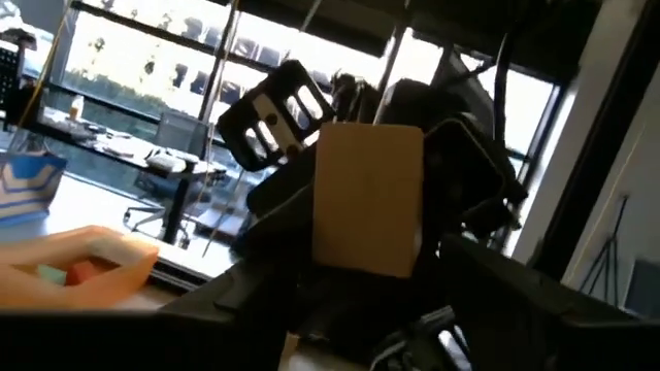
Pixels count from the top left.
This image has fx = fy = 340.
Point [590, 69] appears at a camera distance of 2.64 m.
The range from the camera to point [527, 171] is 3.00 m.
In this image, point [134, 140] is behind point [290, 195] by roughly 2.09 m.
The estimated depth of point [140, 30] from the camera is 3.09 m.
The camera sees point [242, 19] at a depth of 3.10 m.
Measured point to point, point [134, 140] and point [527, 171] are 3.20 m apart.
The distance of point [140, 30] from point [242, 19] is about 0.96 m.
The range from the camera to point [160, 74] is 3.15 m.
